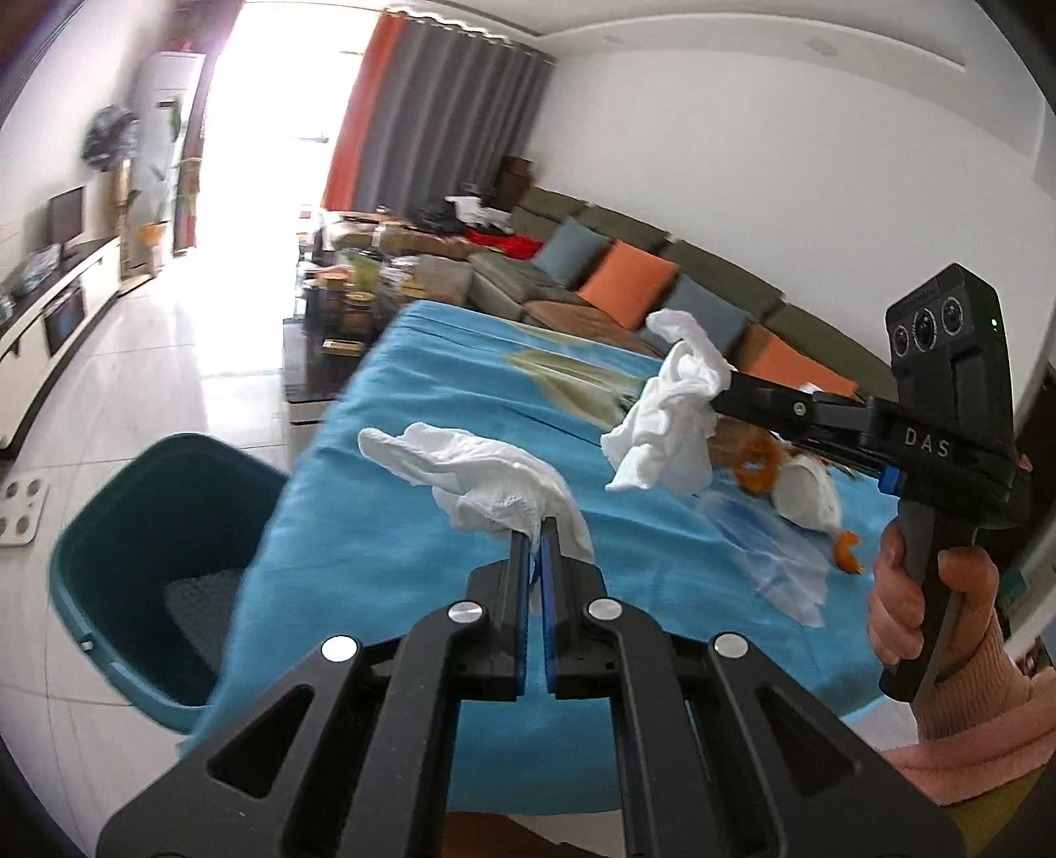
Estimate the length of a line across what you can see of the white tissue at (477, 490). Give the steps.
True size: about 3.1 cm
Edges: (466, 531), (492, 439)
Size in the image = sqrt((492 - 466)^2 + (531 - 439)^2) = 96 px
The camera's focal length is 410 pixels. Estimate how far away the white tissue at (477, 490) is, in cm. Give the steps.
Depth = focal length * true size / size in the image = 410 * 3.1 / 96 = 13.2 cm
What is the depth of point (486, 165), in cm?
320.2
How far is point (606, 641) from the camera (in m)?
0.071
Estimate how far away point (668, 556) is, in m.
0.228
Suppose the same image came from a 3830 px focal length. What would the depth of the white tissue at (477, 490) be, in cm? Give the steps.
Depth = focal length * true size / size in the image = 3830 * 3.1 / 96 = 123.7 cm
